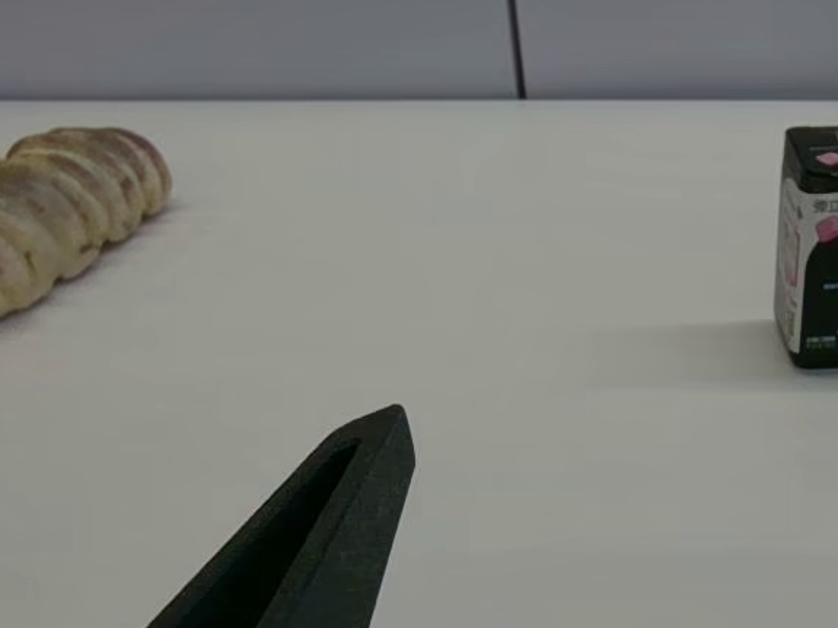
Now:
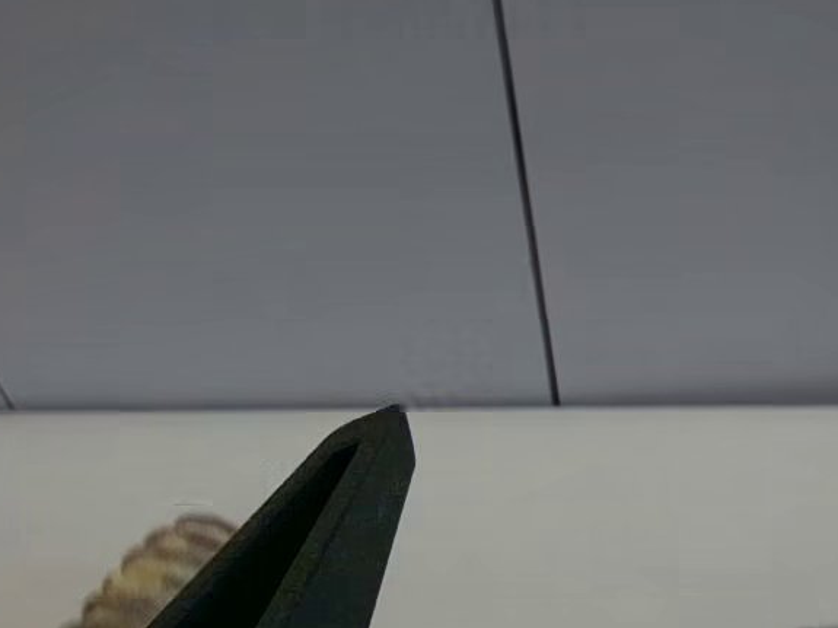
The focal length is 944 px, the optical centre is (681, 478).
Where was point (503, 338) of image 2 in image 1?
[464, 13]
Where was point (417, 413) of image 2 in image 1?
[369, 109]
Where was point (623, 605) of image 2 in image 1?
[589, 233]
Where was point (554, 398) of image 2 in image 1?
[520, 92]
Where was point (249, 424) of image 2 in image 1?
[183, 117]
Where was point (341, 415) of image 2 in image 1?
[285, 110]
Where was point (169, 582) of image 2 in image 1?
[67, 168]
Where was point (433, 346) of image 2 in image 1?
[387, 21]
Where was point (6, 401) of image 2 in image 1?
out of view
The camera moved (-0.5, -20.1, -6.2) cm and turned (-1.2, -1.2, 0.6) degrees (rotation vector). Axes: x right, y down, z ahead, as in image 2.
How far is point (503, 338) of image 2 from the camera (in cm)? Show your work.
In image 1: (464, 13)
Lens distortion: small
Corrected for the turn = (464, 13) rotated by (1.2, 1.2, -0.6) degrees = (478, -7)
Parallax in y = -7 - 338 = -345 px
Pixels from centre = -7 - 478 = -485 px
Depth = (focal length * move down - pixels from centre * move ahead) / parallax = (944 * (-20.1) - (-485) * (-6.2)) / (-345) = (-18974.4 - 3007) / (-345) = -21981.4 / (-345) = 63.7 cm
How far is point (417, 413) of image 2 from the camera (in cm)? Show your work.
In image 1: (369, 109)
Lens distortion: small
Corrected for the turn = (369, 109) rotated by (1.2, 1.2, -0.6) degrees = (384, 92)
Parallax in y = 92 - 413 = -321 px
Pixels from centre = 92 - 478 = -386 px
Depth = (focal length * move down - pixels from centre * move ahead) / parallax = (944 * (-20.1) - (-386) * (-6.2)) / (-321) = (-18974.4 - 2393.2) / (-321) = -21367.6 / (-321) = 66.6 cm
